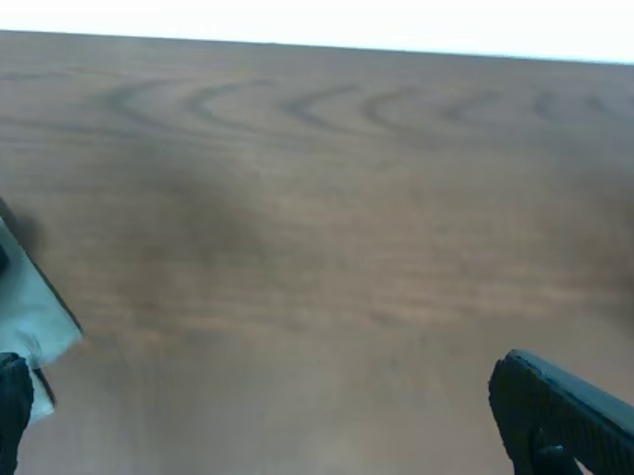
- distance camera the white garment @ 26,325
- Roughly 37.4cm from the viewpoint.
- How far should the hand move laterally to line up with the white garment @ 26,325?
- I'd say 18.2cm left.
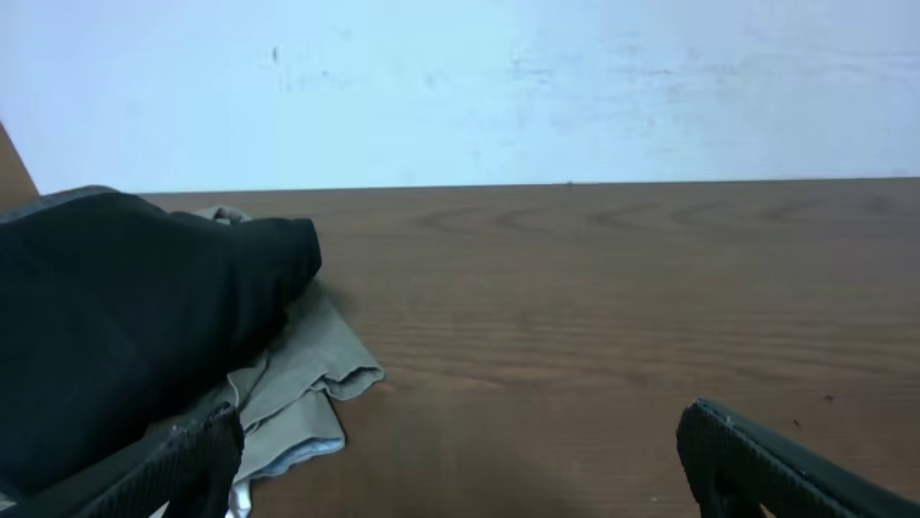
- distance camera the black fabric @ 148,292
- Roughly 22.5cm from the viewpoint.
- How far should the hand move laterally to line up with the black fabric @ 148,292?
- I'd say 15.2cm left.
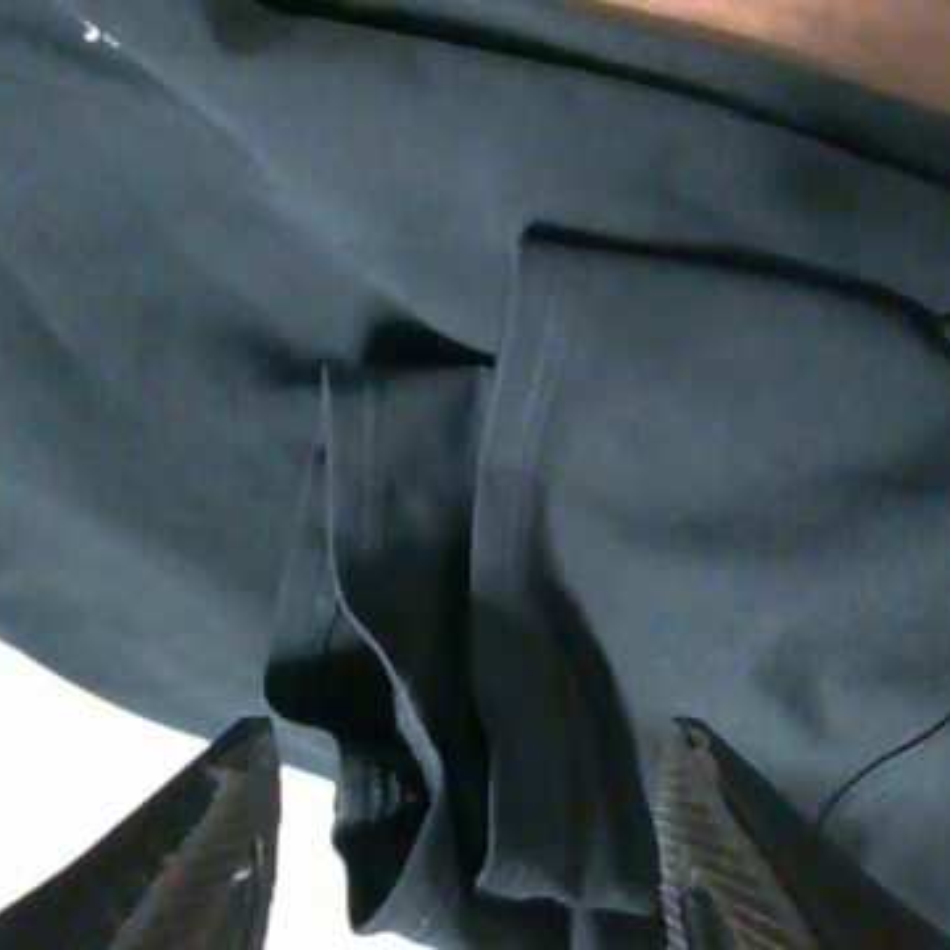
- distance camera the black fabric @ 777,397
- Roughly 16.3cm from the viewpoint.
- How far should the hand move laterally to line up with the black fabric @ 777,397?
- I'd say 5.8cm right.
